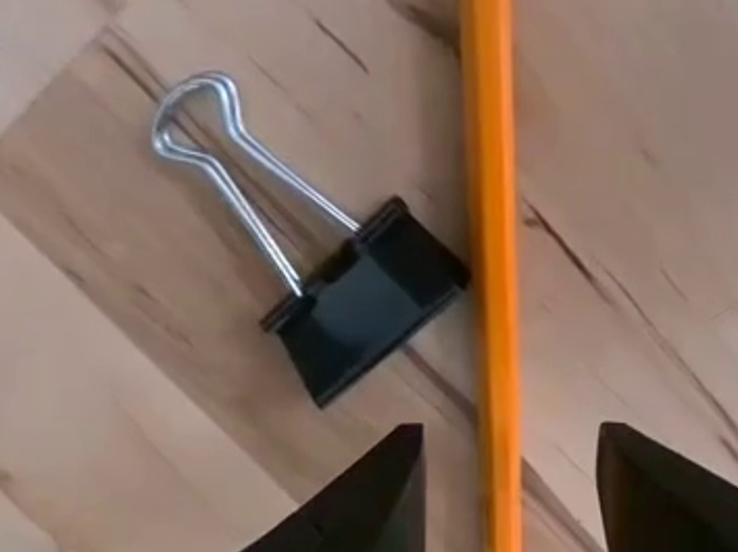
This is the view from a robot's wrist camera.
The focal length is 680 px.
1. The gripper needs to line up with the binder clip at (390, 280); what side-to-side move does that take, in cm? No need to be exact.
2 to the left
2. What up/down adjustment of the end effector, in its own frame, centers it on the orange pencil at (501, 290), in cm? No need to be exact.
2 up
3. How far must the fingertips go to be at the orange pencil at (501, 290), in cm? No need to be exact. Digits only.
3
